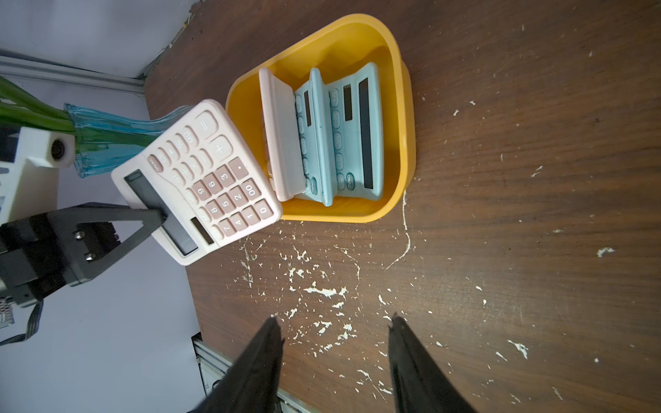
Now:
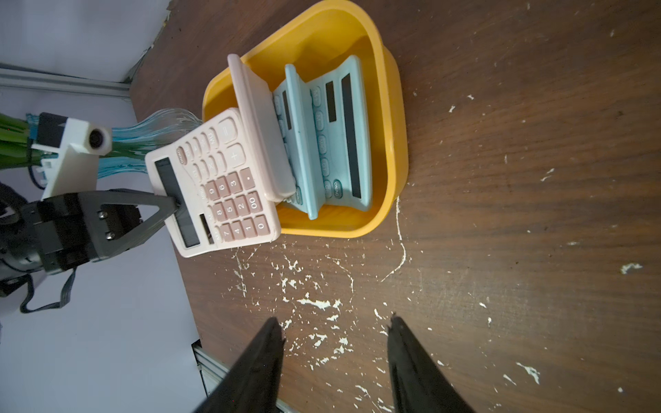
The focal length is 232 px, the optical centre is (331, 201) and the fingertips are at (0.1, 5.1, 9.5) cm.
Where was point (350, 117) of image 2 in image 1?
[366, 116]
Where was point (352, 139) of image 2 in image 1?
[366, 137]
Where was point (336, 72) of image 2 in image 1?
[354, 77]
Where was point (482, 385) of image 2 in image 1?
[476, 363]
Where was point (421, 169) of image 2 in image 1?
[427, 165]
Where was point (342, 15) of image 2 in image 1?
[364, 27]
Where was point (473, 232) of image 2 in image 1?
[472, 221]
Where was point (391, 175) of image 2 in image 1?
[403, 169]
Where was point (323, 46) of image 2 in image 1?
[344, 53]
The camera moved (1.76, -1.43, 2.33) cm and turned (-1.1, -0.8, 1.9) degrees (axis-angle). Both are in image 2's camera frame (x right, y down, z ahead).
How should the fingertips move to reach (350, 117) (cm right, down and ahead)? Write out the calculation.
In image 1: (366, 116)
Lens distortion: small
Without the rotation = (366, 116) rotated by (1.1, 0.8, -1.9) degrees = (367, 110)
Shift in x = 367 - 350 = 17 px
Pixels from centre = 367 - 331 = 36 px
Depth = (focal length * move right - pixels from centre * move ahead) / shift = (232 * 1.76 - 36 * 2.33) / 17 = (408.32 - 83.88) / 17 = 324.44 / 17 = 19.1 cm
Right of the camera ≈ 1.6 cm
Down from the camera ≈ -6.5 cm
From the fingertips = (right, down, depth) - fingertips = (1.6, -6.5, 19.1) - (0.1, 5.1, 9.5) = (1.5, -11.6, 9.6) cm
Is that point where the fingertips would close? no
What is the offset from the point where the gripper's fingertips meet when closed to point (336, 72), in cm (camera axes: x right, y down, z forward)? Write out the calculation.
In image 1: (354, 77)
Lens distortion: small
Without the rotation = (354, 77) rotated by (1.1, 0.8, -1.9) degrees = (353, 70)
Shift in x = 353 - 336 = 17 px
Pixels from centre = 353 - 331 = 22 px
Depth = (focal length * move right - pixels from centre * move ahead) / shift = (232 * 1.76 - 22 * 2.33) / 17 = (408.32 - 51.26) / 17 = 357.06 / 17 = 21.0 cm
Right of the camera ≈ 0.5 cm
Down from the camera ≈ -10.9 cm
From the fingertips = (right, down, depth) - fingertips = (0.5, -10.9, 21.0) - (0.1, 5.1, 9.5) = (0.4, -16.0, 11.5) cm
Is that point where the fingertips would close? no
